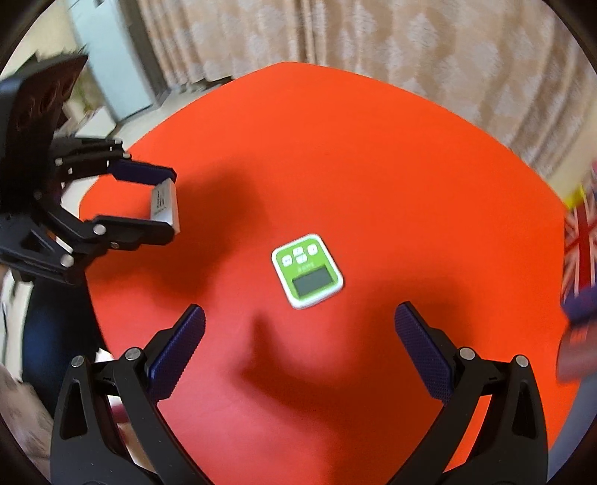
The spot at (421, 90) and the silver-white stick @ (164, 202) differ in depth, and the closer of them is the silver-white stick @ (164, 202).
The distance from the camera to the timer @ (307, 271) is 16 cm.
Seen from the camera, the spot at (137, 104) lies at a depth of 137 cm.
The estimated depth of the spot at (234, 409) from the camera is 12 cm.
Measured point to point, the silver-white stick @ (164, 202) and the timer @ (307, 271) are 12 cm apart.
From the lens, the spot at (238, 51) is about 97 cm away.
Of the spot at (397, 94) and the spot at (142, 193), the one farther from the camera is the spot at (397, 94).
